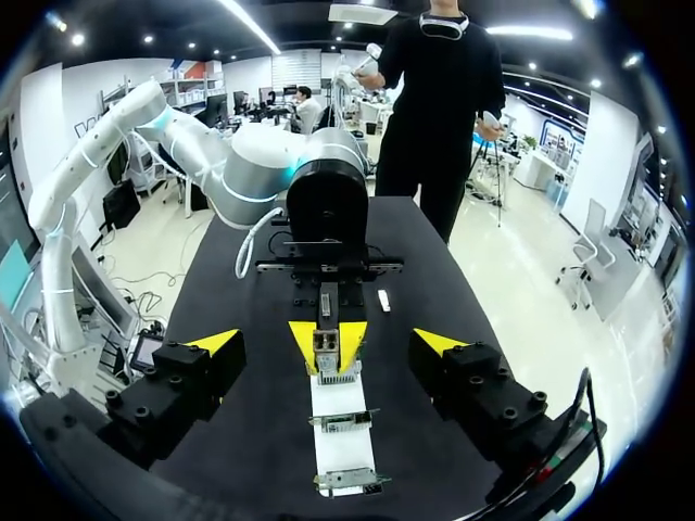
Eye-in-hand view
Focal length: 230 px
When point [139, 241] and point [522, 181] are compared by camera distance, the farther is point [522, 181].
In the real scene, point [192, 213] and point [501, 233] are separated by 3.35 metres, point to point.
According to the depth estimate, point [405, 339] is 0.38 metres from the camera.
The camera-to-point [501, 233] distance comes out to 1.96 metres.
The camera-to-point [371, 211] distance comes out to 0.69 metres.
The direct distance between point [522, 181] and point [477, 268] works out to 3.25 metres.
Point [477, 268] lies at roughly 1.60 metres from the camera.
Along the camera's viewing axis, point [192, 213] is 2.18 metres out.
